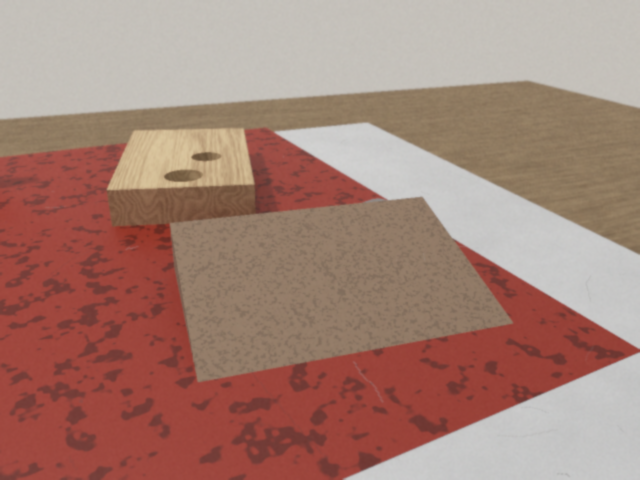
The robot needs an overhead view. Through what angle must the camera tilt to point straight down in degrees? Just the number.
64
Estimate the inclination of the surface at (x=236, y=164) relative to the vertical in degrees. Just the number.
90
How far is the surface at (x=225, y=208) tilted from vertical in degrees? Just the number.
0
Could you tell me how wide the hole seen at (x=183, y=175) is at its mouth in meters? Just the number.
0.022
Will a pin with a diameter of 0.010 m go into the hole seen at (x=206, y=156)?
Yes.
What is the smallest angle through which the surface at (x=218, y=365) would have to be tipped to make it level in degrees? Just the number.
15
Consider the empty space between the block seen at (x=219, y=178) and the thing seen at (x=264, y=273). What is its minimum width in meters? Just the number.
0.047
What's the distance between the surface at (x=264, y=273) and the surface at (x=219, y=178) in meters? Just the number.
0.100
